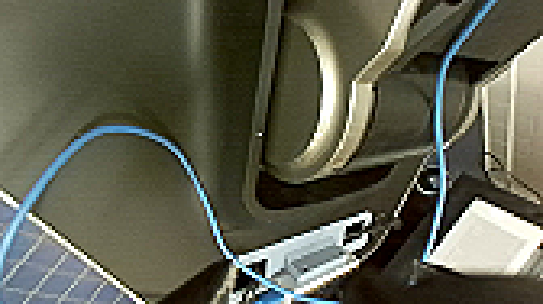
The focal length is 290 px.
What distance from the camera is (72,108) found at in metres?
0.164

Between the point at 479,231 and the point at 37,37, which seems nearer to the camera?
the point at 37,37

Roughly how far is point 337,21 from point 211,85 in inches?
3.62

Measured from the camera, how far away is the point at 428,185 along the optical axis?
3.897 ft

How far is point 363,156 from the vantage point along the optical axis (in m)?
0.190

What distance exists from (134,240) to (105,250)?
0.019m

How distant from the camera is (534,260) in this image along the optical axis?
2.986ft

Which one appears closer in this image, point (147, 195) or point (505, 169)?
point (147, 195)

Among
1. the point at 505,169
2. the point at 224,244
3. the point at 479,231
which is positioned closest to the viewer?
the point at 224,244

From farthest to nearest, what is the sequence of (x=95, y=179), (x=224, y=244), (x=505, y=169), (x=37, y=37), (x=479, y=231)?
1. (x=505, y=169)
2. (x=479, y=231)
3. (x=224, y=244)
4. (x=95, y=179)
5. (x=37, y=37)

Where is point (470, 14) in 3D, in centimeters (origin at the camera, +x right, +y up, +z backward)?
(10.0, 7.2, -14.2)

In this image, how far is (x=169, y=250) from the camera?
230mm

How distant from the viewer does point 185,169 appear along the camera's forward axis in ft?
0.703

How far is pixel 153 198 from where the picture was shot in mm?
207

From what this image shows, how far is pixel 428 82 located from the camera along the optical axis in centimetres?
19.1

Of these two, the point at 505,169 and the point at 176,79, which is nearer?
the point at 176,79

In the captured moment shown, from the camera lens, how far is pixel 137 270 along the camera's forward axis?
8.60 inches

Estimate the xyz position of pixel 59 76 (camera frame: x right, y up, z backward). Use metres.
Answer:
(-0.113, 0.046, -0.156)

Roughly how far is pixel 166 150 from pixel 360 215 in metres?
0.263

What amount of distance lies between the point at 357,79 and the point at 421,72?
2.51 inches

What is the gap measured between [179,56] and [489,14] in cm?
17.7

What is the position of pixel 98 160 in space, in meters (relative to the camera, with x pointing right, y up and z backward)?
(-0.104, 0.000, -0.178)

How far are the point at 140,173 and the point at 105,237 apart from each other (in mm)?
50
